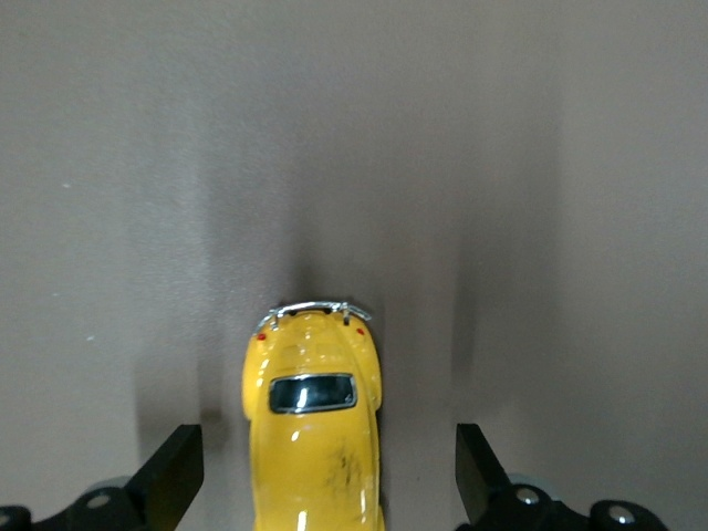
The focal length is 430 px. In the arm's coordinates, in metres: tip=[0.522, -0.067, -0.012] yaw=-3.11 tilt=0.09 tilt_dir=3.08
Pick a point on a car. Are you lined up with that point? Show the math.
Car: at (313, 431)
Going straight down, the gripper lands at: (330, 432)
Gap right in the image: about -0.005 m
Gap up in the image: about 0.018 m
Image right, in the arm's axes = (cos(yaw), sin(yaw)) = (cos(-3.11), sin(-3.11)) = (-1.000, -0.032)
Image up, in the arm's axes = (-sin(yaw), cos(yaw)) = (0.032, -1.000)
Move = gap right * image right + gap up * image up = -0.005 * (-1.000, -0.032) + 0.018 * (0.032, -1.000) = (0.006, -0.018) m
Target = tip + move = (0.522, -0.067) + (0.006, -0.018) = (0.528, -0.085) m
Distance to move = sqrt(0.006^2 + (-0.018)^2) = 0.019 m
Lined up (within 0.02 m)? 0.019 < 0.02, so yes
